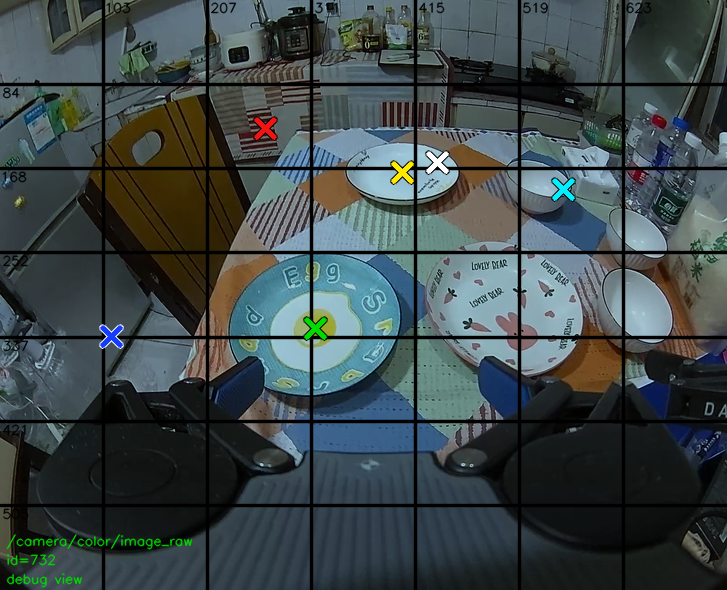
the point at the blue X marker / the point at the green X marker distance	52.3 inches
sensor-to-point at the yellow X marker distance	24.6 inches
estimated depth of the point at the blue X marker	45.9 inches
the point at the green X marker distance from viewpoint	15.8 inches
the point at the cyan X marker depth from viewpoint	20.2 inches
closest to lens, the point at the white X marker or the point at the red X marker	The point at the white X marker
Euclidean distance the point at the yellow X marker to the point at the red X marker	46.1 inches
